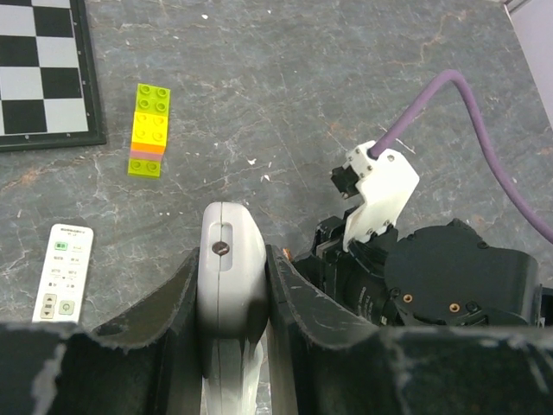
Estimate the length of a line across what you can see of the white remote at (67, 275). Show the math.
Actual size: about 3.6 cm
Edges: (42, 271), (85, 279)
Apparent size = sqrt((85 - 42)^2 + (279 - 271)^2) = 44 px
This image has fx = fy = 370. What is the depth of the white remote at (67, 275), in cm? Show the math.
Depth = focal length * actual size / apparent size = 370 * 3.6 / 44 = 30.3 cm
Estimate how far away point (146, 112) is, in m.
0.36
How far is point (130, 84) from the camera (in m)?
0.41
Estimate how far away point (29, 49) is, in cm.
36.4
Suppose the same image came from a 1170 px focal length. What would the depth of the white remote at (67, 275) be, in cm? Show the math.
Depth = focal length * actual size / apparent size = 1170 * 3.6 / 44 = 95.7 cm
